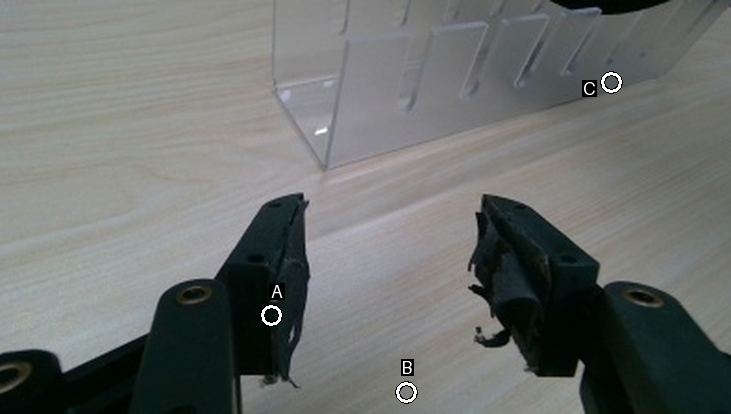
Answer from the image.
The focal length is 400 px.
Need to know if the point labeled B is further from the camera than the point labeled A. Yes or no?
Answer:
yes
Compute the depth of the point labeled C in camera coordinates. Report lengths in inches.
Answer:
11.1 in
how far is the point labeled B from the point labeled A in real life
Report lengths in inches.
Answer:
3.5 in
